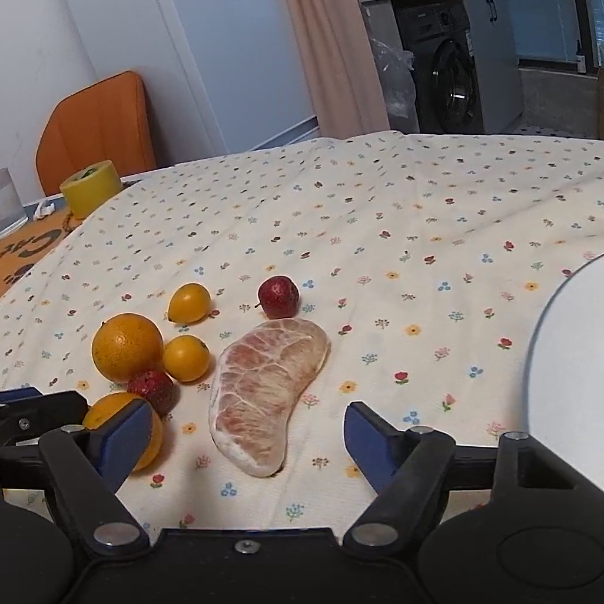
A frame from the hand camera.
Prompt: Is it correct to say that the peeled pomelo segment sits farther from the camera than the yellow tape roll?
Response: No

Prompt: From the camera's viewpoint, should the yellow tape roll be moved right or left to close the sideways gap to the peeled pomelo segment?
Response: Right

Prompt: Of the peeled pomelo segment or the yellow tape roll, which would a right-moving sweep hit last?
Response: The peeled pomelo segment

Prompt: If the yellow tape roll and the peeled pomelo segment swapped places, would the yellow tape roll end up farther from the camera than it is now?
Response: No

